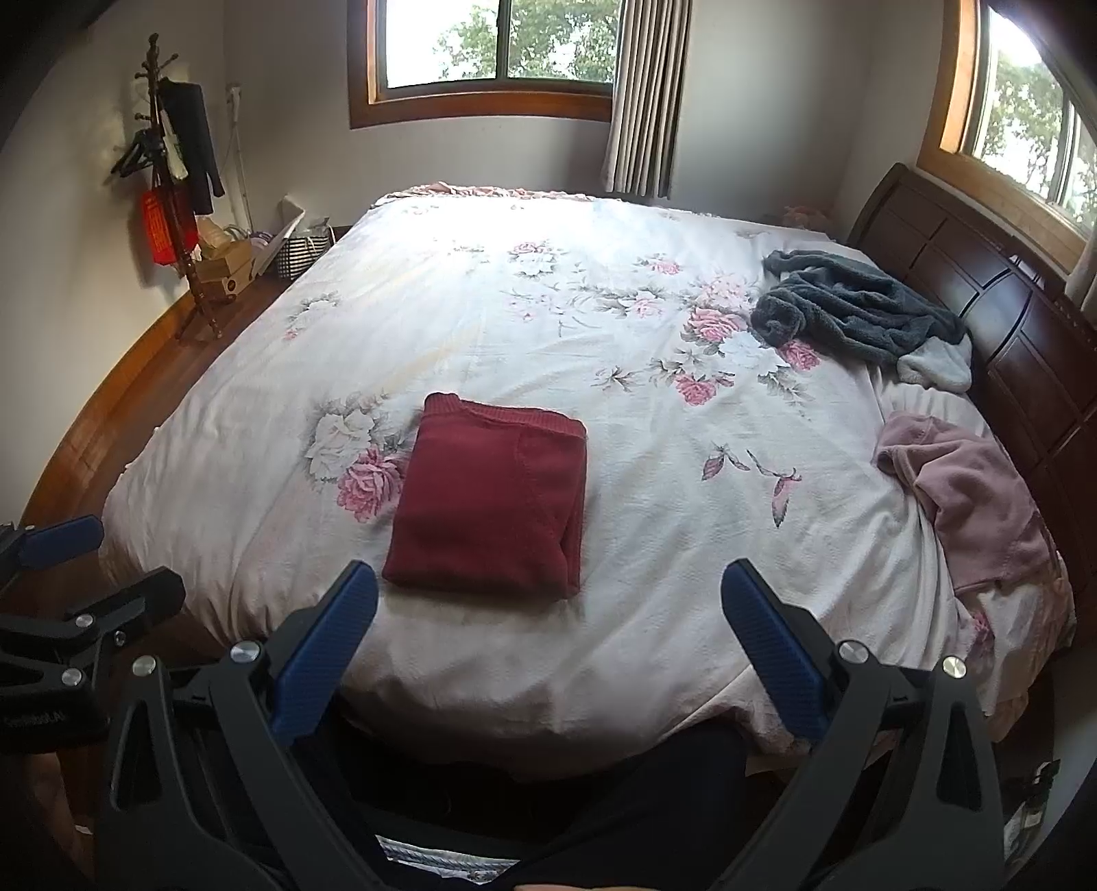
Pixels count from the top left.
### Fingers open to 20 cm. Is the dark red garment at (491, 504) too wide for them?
Yes.

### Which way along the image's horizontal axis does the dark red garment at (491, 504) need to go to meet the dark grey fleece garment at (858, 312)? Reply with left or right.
right

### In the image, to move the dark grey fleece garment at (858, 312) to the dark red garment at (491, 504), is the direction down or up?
down

